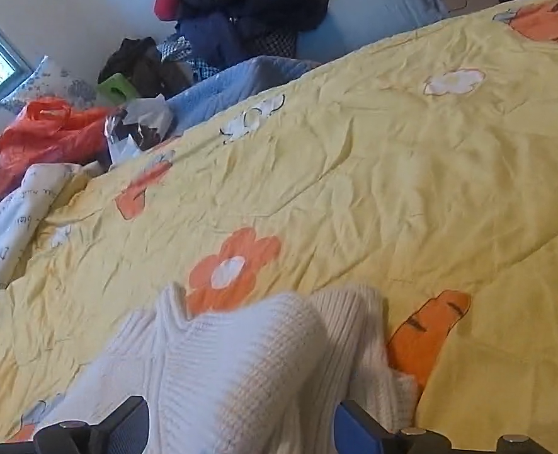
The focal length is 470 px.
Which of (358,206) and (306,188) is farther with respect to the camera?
(306,188)

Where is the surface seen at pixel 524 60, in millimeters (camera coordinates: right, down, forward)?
(227, -160, 374)

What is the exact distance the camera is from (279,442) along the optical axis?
140 millimetres

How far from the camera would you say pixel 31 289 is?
0.58 metres

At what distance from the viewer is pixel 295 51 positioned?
159.4 cm

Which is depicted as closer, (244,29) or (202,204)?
(202,204)

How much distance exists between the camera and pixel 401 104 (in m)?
0.42

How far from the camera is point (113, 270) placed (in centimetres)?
51.3

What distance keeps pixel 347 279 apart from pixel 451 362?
10.4 cm

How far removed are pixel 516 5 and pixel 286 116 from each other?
12.89 inches

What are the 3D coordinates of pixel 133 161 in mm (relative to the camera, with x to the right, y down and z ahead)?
(-259, -122, 814)

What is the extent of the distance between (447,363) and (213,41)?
5.043 feet

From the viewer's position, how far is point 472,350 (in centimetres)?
20.6

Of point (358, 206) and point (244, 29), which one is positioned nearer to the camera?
point (358, 206)

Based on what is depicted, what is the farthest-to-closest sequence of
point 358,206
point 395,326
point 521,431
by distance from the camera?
1. point 358,206
2. point 395,326
3. point 521,431

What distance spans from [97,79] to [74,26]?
1.341 feet

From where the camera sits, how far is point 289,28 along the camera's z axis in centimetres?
154.0

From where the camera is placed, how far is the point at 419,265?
10.66 inches

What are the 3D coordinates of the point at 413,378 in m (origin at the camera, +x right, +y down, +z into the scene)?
(0.066, 0.070, 0.210)

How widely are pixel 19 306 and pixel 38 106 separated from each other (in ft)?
2.11

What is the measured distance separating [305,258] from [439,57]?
0.954 ft

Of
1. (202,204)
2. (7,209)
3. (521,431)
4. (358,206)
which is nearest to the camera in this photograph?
(521,431)

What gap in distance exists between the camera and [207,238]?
44.5 cm
